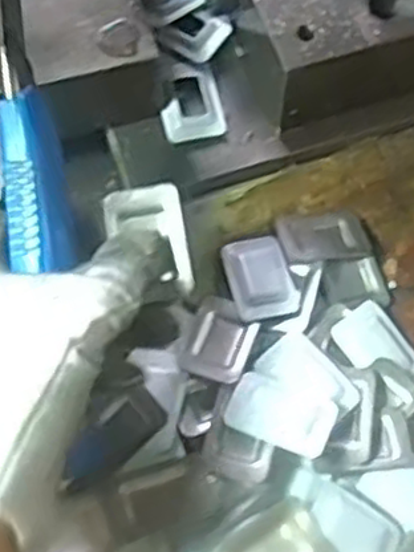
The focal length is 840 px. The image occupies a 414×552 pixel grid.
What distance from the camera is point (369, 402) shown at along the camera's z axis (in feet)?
1.097

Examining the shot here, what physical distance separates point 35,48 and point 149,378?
0.449 feet

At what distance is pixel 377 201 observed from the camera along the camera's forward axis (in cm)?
38.6

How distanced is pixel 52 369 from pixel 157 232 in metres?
0.075

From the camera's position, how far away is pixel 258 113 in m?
0.377

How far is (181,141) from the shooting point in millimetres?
373

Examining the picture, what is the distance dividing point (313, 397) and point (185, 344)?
5.6 cm

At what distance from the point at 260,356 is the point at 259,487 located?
0.055 m

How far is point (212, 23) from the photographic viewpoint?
388 mm

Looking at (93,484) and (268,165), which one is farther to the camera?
(268,165)

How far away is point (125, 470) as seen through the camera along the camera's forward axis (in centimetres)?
31.8

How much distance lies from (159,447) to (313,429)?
60mm

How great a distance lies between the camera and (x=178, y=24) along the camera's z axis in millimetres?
388

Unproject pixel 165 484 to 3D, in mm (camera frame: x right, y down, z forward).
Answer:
(-16, 79, 313)

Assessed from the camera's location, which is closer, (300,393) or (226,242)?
(300,393)

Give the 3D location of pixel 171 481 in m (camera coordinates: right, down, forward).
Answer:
(-0.013, 0.077, 0.314)

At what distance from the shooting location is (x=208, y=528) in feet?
1.005

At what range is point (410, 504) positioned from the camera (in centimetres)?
32.3

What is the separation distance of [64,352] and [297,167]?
0.171 m

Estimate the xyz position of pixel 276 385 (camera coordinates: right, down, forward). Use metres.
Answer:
(0.028, 0.043, 0.330)
